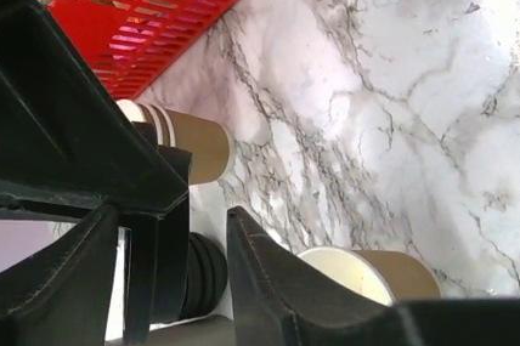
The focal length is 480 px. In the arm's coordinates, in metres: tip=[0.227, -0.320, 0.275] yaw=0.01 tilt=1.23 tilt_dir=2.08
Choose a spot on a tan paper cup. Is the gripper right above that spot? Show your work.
Tan paper cup: pixel (386, 277)
Spot straight below the gripper: (171, 218)
Error right in the picture ≈ -0.033 m (measured parallel to the ground, though from here the point appears right of the landing spot)
Error up in the picture ≈ -0.038 m
Picture right, in the arm's axes = (cos(yaw), sin(yaw)) = (cos(0.01), sin(0.01)) = (1.000, 0.010)
Picture up, in the arm's axes = (-sin(yaw), cos(yaw)) = (-0.010, 1.000)
Move = error right × picture right + error up × picture up = -0.033 × (1.000, 0.010) + (-0.038) × (-0.010, 1.000) = (-0.033, -0.038) m
Goal = tip + move = (0.227, -0.320) + (-0.033, -0.038) = (0.194, -0.358) m
Distance to move = √((-0.033)² + (-0.038)²) = 0.050 m
Lined up (within 0.02 m)? 0.050 ≥ 0.02, so no
